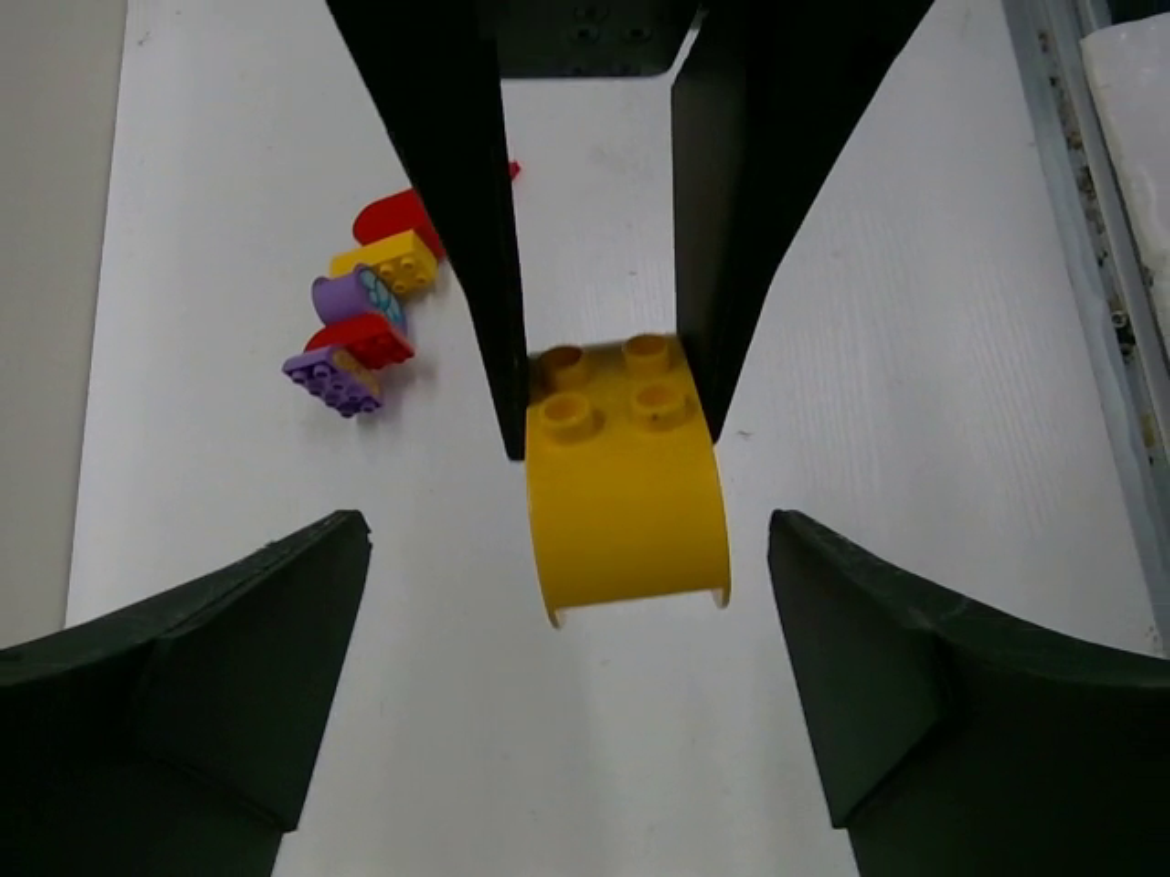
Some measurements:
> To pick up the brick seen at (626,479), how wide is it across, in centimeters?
3.2
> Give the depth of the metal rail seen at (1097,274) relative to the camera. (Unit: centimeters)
37.7
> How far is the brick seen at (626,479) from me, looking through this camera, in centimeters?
11.9
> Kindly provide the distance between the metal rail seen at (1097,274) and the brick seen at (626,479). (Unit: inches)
15.1
